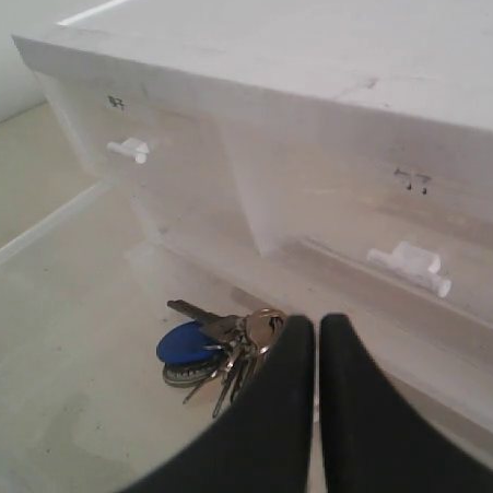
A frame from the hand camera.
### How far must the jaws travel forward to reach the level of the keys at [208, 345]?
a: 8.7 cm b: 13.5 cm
b

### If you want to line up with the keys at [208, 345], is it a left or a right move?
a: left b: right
a

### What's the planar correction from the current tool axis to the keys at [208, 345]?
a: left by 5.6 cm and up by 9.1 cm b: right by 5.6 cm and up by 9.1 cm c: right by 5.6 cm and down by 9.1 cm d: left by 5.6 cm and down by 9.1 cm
d

